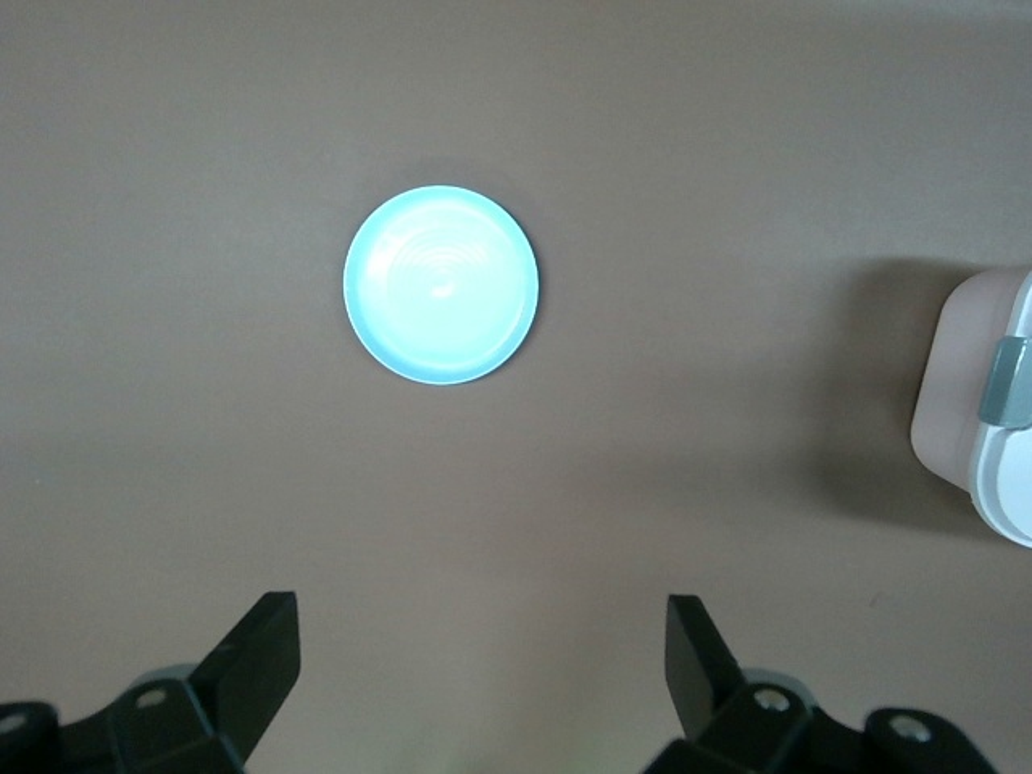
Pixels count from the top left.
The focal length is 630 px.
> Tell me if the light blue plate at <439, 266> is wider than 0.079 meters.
yes
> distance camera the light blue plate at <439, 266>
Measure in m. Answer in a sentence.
The camera is separated from the light blue plate at <439, 266> by 0.59 meters.
